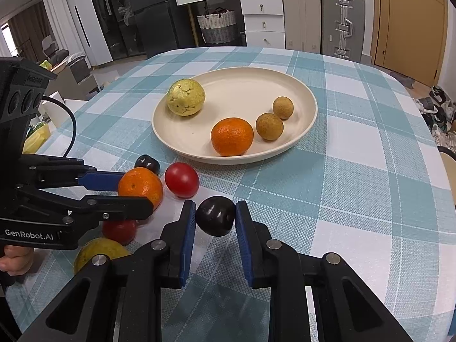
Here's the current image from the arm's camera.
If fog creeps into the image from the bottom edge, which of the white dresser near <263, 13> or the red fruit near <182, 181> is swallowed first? the red fruit
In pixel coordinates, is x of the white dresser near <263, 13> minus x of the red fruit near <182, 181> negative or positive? positive
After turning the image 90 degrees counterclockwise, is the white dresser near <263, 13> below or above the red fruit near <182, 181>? above
